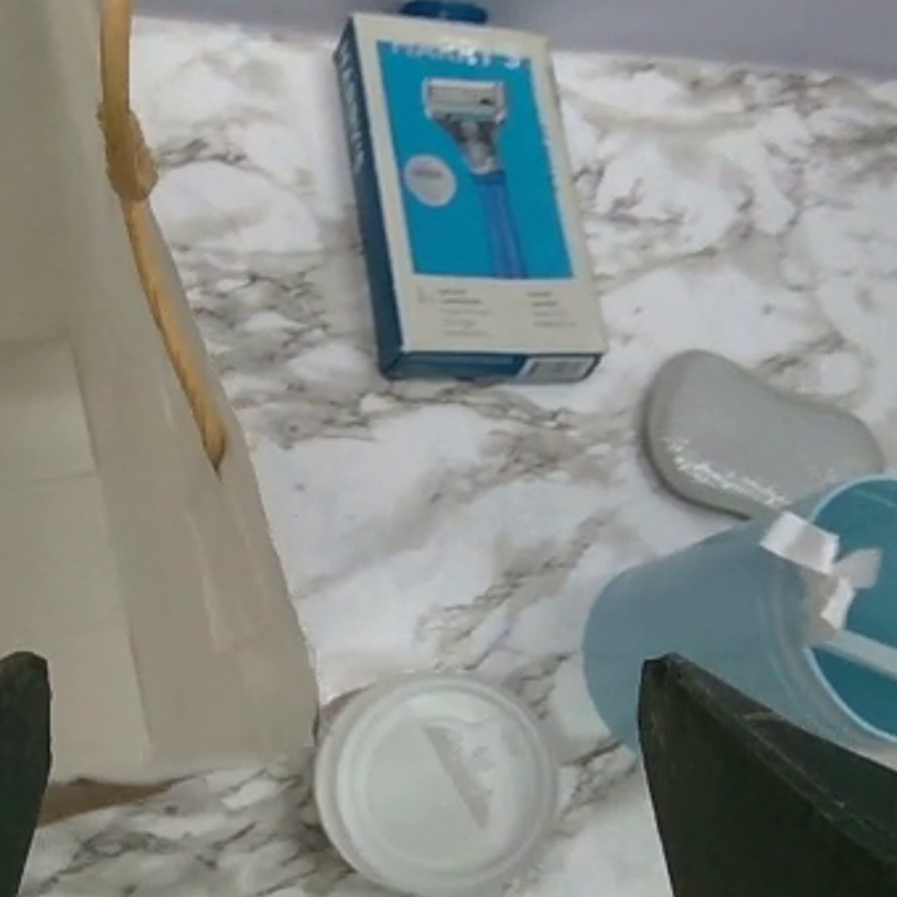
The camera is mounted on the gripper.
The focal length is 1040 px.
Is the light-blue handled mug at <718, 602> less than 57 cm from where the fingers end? yes
